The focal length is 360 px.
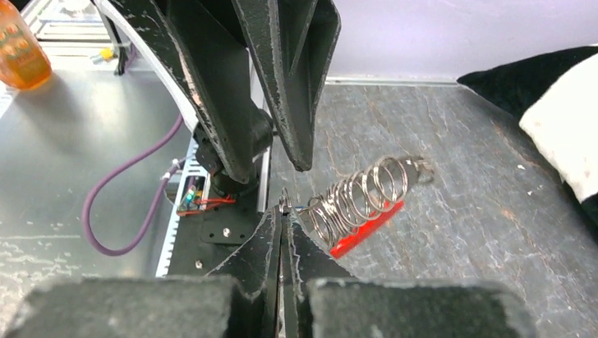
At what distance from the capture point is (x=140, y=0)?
0.435 feet

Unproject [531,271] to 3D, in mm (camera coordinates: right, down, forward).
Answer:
(289, 128, 448)

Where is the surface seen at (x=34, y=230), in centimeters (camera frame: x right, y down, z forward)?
(-35.5, 8.2, 45.8)

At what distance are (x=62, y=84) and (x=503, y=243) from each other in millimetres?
761

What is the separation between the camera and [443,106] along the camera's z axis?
625 mm

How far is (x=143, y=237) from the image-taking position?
18.02 inches

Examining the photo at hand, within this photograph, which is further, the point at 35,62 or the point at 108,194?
the point at 35,62

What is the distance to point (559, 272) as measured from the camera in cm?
44.7

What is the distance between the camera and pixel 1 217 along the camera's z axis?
1.534 feet

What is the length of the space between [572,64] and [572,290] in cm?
29.3

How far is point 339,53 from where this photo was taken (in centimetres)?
70.1

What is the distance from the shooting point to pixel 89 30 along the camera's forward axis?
739mm

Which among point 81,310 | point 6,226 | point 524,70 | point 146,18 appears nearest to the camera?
point 81,310

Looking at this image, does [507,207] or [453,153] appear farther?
[453,153]

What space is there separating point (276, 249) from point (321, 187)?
422 millimetres

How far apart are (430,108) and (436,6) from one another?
17.7cm

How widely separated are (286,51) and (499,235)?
448 mm

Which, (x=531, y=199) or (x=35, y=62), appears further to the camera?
(x=35, y=62)

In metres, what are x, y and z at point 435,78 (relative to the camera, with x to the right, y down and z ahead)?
(0.255, -0.169, 0.673)

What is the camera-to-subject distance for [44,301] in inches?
1.22

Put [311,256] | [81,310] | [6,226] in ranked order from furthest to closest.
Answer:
[6,226]
[311,256]
[81,310]

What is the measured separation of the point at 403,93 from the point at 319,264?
1.990 feet

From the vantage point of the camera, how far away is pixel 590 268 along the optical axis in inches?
17.79
